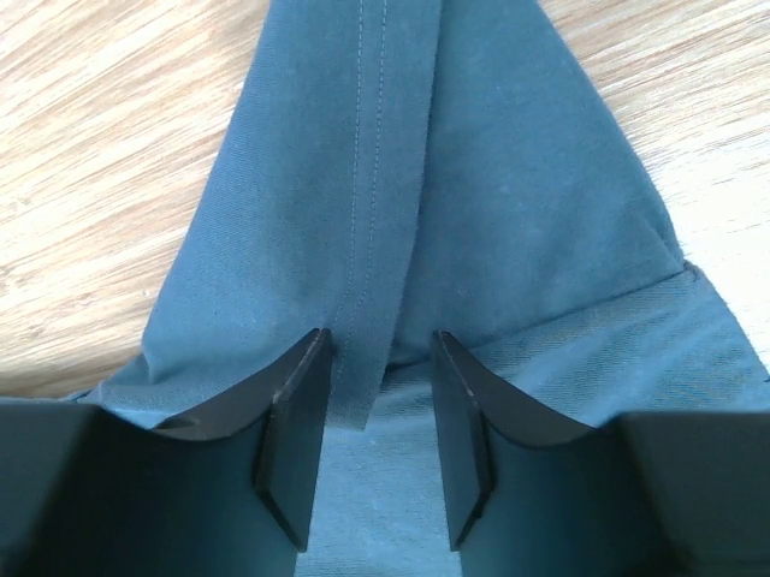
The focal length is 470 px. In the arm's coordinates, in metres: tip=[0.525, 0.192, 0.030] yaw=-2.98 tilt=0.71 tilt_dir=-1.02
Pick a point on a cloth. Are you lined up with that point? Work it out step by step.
Cloth: pixel (424, 173)
Going straight down, the gripper lands at: (378, 344)
Error right in the picture ≈ 0.013 m
Error up in the picture ≈ 0.053 m
Picture right, in the arm's axes = (cos(yaw), sin(yaw)) = (cos(-2.98), sin(-2.98)) = (-0.987, -0.161)
Picture up, in the arm's axes = (-sin(yaw), cos(yaw)) = (0.161, -0.987)
Move = error right · picture right + error up · picture up = 0.013 · (-0.987, -0.161) + 0.053 · (0.161, -0.987) = (-0.004, -0.054) m
New position = tip + move = (0.525, 0.192) + (-0.004, -0.054) = (0.521, 0.138) m
Length of the move = √((-0.004)² + (-0.054)²) = 0.054 m
Lined up (within 0.02 m)? 0.054 ≥ 0.02, so no
